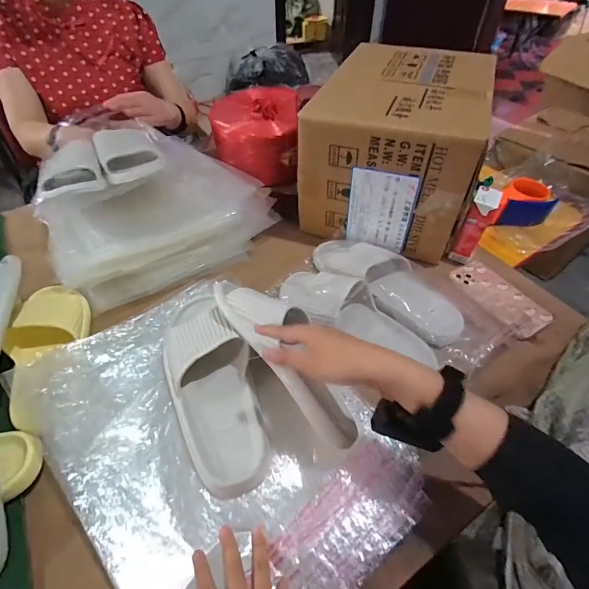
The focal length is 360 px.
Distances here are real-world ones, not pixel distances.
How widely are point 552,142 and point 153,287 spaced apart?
153.4 cm

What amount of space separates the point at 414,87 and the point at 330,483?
0.619m

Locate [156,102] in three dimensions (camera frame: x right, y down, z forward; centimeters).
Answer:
(-30.7, -42.6, 80.1)

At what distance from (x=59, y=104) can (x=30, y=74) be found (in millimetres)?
72

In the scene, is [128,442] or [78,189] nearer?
[128,442]

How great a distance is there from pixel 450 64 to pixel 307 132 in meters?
0.335

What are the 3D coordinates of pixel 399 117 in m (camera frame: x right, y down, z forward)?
(0.157, -0.264, 0.539)

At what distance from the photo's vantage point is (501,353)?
1.793 feet

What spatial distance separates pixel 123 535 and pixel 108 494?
0.046 m

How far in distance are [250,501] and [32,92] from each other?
97.6 centimetres

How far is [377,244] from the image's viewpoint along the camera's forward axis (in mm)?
677

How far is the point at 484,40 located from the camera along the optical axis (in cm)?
204.6

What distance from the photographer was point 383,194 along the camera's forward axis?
0.601 meters

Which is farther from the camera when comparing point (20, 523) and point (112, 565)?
point (20, 523)

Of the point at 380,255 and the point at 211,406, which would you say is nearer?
the point at 211,406

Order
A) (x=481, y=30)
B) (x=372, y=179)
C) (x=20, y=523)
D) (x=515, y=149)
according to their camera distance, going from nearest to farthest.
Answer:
1. (x=20, y=523)
2. (x=372, y=179)
3. (x=515, y=149)
4. (x=481, y=30)

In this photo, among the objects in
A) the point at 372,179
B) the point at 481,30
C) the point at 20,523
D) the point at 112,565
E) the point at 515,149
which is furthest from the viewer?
the point at 481,30

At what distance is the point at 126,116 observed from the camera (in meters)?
0.741

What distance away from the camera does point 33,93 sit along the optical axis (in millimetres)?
824

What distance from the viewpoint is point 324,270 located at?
0.637 meters

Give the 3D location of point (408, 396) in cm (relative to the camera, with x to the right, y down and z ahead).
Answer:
(10.5, 9.5, 33.4)

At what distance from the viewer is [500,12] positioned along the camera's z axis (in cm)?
191.6

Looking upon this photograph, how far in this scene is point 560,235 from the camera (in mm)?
717
